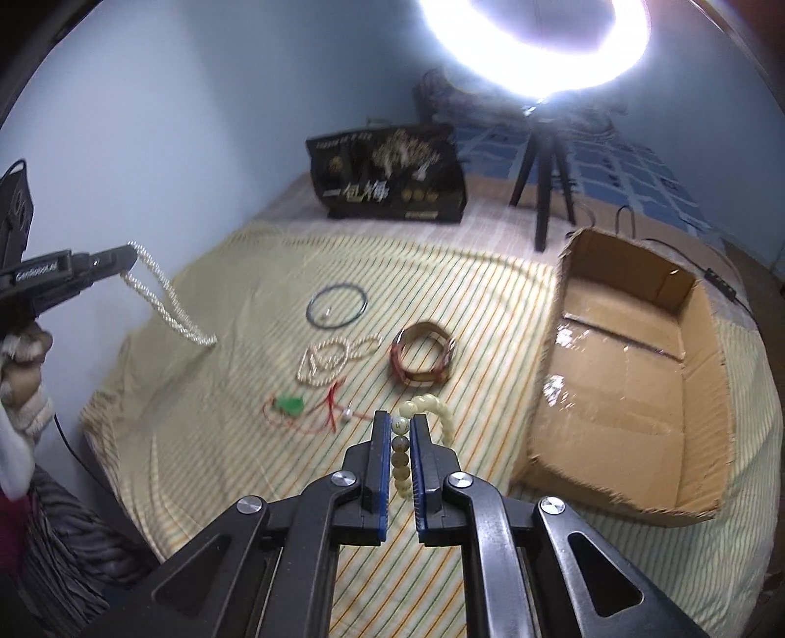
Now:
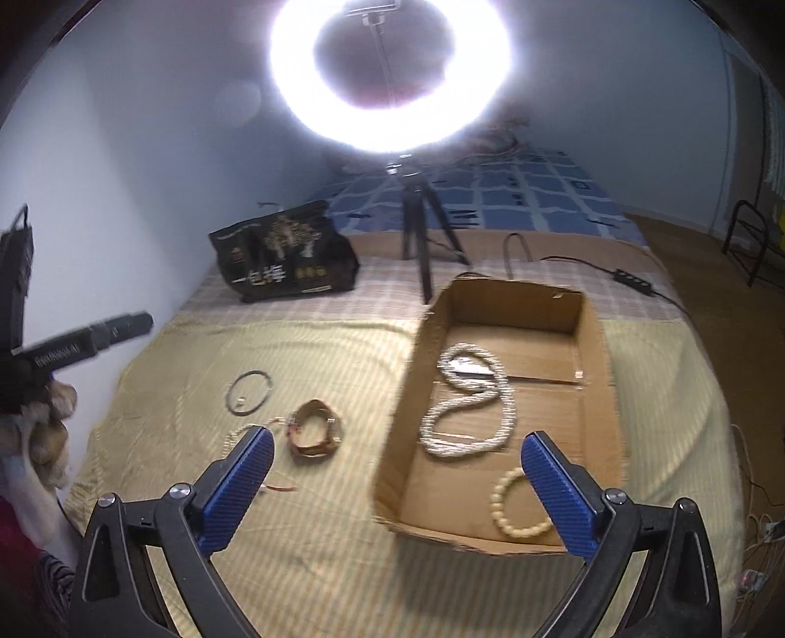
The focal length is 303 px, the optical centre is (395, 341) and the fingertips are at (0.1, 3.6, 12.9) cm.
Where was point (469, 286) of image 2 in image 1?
[598, 240]
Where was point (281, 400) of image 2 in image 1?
[379, 318]
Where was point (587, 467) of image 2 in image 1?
[688, 441]
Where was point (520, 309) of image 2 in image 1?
[638, 276]
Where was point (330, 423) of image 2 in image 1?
[449, 349]
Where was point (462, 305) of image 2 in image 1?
[585, 257]
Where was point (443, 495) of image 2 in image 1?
[568, 446]
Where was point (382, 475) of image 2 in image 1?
[533, 415]
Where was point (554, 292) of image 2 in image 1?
[672, 268]
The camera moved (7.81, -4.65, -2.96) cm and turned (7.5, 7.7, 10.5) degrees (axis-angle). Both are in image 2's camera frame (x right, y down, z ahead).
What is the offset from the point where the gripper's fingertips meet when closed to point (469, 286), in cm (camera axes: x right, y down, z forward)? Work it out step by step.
Same point in image 1: (598, 240)
Lens distortion: too large to triangulate
Depth by eye ~ 33.0 cm
Right of the camera ~ 8.4 cm
Down from the camera ~ -6.2 cm
Offset = (right, down, depth) - fingertips = (8.4, -6.2, 33.0) - (0.1, 3.6, 12.9) = (8.3, -9.8, 20.1) cm
Between the fingers? no
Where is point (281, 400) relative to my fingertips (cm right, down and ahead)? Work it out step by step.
Same point in image 1: (379, 318)
Lens distortion: too large to triangulate
Depth by eye ~ 34.0 cm
Right of the camera ~ -13.6 cm
Down from the camera ~ 7.0 cm
Offset = (right, down, depth) - fingertips = (-13.6, 7.0, 34.0) - (0.1, 3.6, 12.9) = (-13.7, 3.4, 21.1) cm
Between the fingers? no
